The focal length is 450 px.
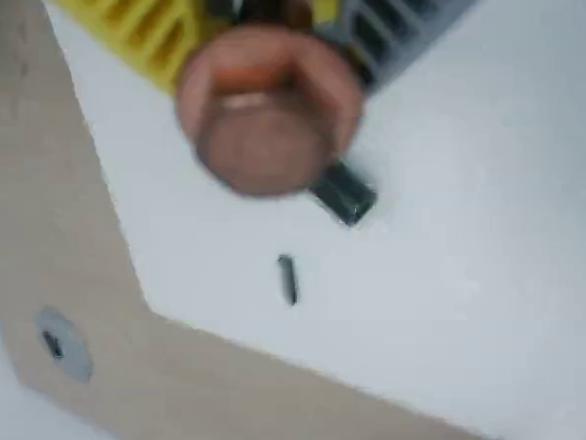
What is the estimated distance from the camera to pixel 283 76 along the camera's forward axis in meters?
0.085

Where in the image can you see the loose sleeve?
(343, 194)

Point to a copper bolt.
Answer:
[270,116]

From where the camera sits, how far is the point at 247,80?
83 mm

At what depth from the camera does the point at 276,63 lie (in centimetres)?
8.4

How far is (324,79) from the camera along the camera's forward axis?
0.285 ft

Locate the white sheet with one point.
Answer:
(489, 226)

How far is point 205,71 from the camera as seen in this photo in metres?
0.082

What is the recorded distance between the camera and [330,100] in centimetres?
8.8

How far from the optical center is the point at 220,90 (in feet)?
0.272

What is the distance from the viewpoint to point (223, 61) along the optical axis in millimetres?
82
